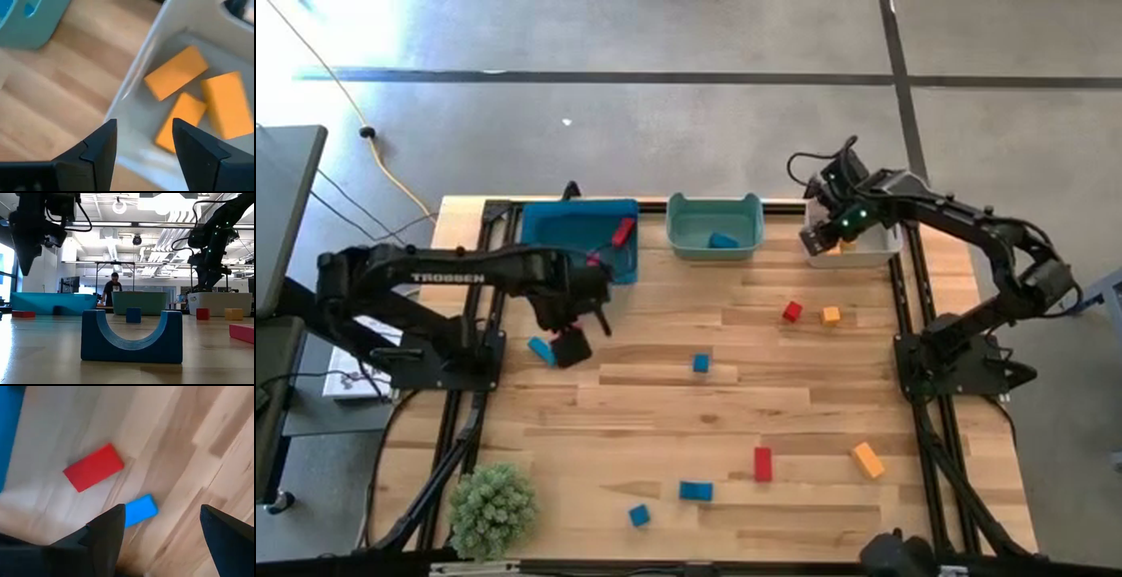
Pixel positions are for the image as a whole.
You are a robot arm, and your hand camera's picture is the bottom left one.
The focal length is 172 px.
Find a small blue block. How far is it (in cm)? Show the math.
Location: (140, 509)
Edges: (133, 500), (142, 521)
Apparent size = sqrt((142 - 133)^2 + (521 - 500)^2) = 23 px
Real size: about 2.9 cm
Distance from the camera = focal length * real size / apparent size = 172 * 2.9 / 23 = 21.7 cm
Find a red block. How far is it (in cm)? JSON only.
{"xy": [94, 467], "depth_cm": 18.7}
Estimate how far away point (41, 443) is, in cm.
18.8
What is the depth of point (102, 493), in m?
0.214
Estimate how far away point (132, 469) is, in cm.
20.5
